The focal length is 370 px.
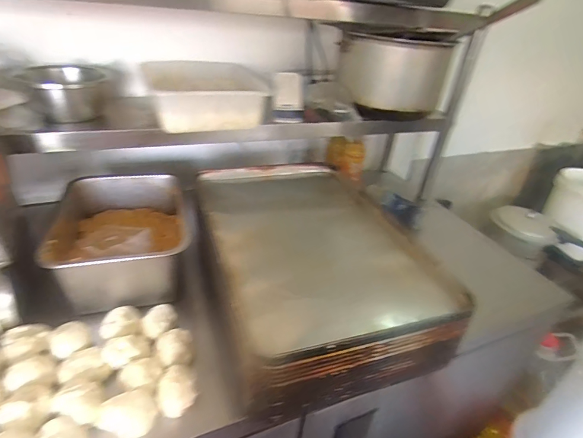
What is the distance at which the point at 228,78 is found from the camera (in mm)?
1019

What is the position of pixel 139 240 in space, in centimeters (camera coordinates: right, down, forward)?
(-28.0, 3.9, 67.6)

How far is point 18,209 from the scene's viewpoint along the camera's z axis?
2.369 feet

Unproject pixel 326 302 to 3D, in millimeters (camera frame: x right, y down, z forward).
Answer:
(74, 177, 776)

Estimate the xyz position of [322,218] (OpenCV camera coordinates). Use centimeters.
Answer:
(7.1, -0.2, 84.6)

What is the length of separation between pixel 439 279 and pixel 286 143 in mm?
753

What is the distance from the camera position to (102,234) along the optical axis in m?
0.688

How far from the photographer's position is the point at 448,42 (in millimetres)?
989

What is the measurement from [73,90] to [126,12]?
1.315 feet

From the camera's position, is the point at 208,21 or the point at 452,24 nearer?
the point at 452,24

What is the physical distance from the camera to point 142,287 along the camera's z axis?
0.762m

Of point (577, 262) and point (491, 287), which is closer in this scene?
point (491, 287)

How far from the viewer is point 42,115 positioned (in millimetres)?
785

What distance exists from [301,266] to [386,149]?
0.834 m

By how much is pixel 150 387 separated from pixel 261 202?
455mm

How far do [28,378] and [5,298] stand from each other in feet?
0.499

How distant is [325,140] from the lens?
1314 mm

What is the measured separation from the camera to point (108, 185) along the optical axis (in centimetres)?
92.8

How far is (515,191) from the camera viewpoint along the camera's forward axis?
1894 mm

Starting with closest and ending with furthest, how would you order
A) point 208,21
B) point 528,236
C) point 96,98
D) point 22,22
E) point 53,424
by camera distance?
point 53,424 → point 96,98 → point 22,22 → point 208,21 → point 528,236

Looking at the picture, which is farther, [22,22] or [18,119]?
[22,22]

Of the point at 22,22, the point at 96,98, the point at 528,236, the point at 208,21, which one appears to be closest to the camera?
the point at 96,98

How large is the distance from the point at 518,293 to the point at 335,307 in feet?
2.362
